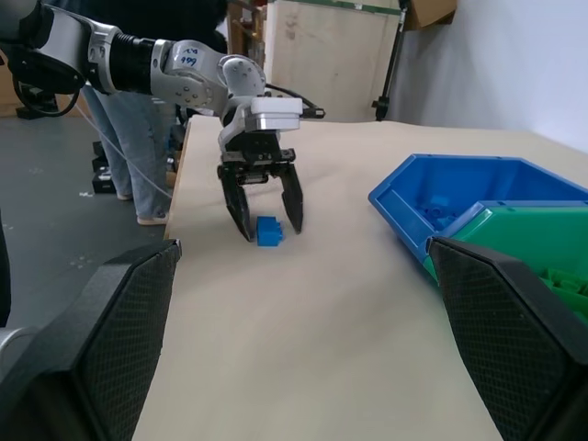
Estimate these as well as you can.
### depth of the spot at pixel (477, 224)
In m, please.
0.272 m.

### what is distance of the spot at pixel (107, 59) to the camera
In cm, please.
33.8 cm.

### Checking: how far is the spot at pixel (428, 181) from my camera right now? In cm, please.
39.3 cm.

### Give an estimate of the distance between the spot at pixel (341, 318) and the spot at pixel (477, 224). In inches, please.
4.9 in.

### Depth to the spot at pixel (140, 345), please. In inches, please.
2.9 in.

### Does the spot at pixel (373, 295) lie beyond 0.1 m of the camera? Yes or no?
Yes.

